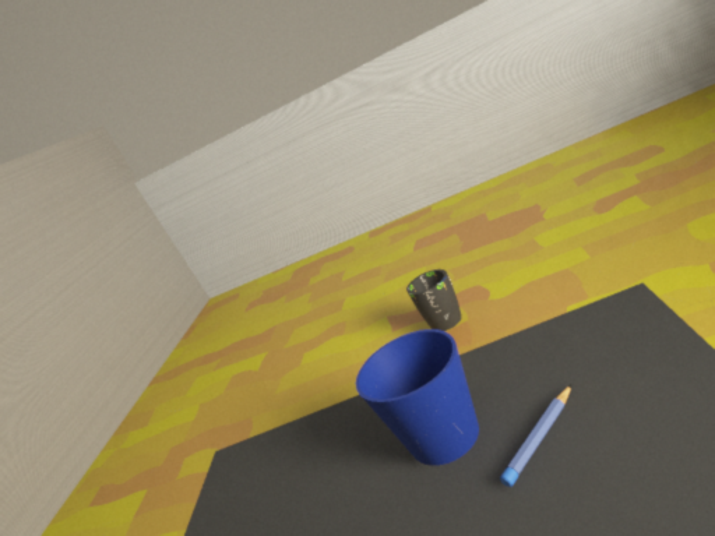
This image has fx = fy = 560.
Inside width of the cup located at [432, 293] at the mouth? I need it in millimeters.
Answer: 42
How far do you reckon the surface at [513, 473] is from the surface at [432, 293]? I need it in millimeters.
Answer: 242
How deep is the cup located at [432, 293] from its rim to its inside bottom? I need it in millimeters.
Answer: 55
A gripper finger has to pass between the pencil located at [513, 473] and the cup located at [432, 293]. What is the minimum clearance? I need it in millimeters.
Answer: 186
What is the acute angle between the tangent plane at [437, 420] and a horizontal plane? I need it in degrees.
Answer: 81
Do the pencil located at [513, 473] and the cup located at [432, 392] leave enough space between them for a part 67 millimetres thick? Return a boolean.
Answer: False
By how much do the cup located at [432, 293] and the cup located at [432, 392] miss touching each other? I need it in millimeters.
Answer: 124
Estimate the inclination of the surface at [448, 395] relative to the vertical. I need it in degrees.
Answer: 9
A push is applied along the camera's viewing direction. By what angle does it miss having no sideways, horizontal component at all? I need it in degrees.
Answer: 70
